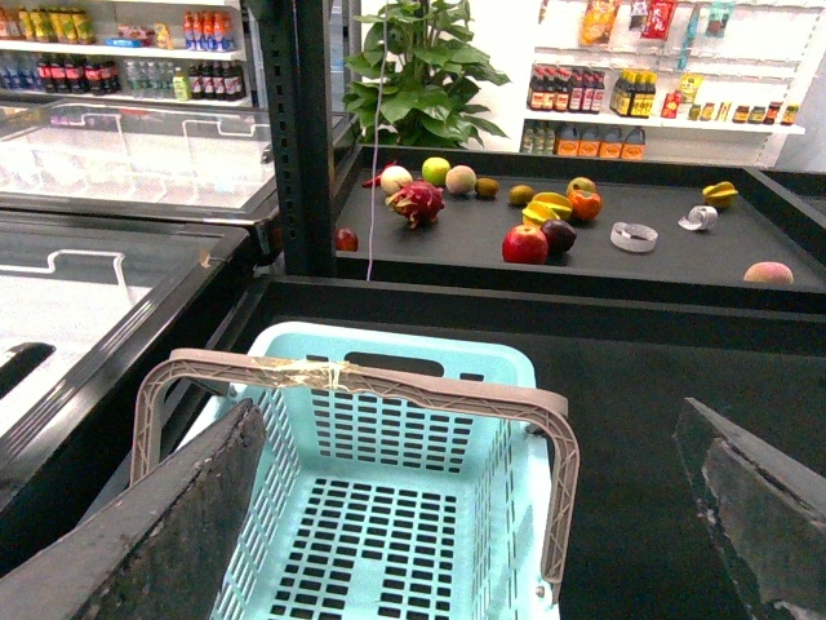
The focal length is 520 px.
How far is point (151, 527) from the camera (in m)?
0.067
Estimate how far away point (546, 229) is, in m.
1.164
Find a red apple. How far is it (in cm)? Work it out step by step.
Pixel: (525, 244)
Edges: (502, 242), (547, 245)
Size in pixels = sqrt((547 - 502)^2 + (245 - 242)^2) = 45 px
Real size ≈ 9.6 cm
Depth = focal length * real size / size in pixels = 520 * 9.6 / 45 = 110.9 cm
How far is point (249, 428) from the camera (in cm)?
9.4
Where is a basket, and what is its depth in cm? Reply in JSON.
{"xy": [408, 500], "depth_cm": 61.9}
